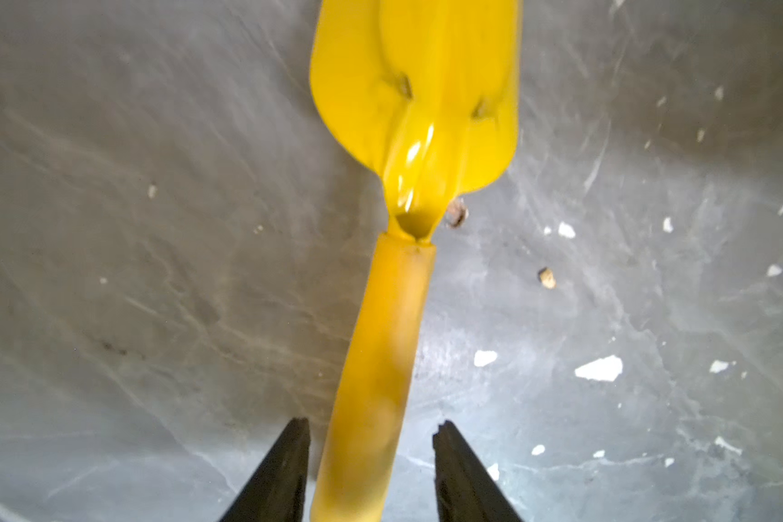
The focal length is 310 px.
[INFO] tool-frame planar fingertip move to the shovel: Right 1.2 centimetres / up 9.4 centimetres
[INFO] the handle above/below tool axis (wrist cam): Up 2.3 centimetres
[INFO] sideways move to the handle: Right 0.4 centimetres
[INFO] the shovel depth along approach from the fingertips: 2.5 centimetres
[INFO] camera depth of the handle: 8.7 centimetres
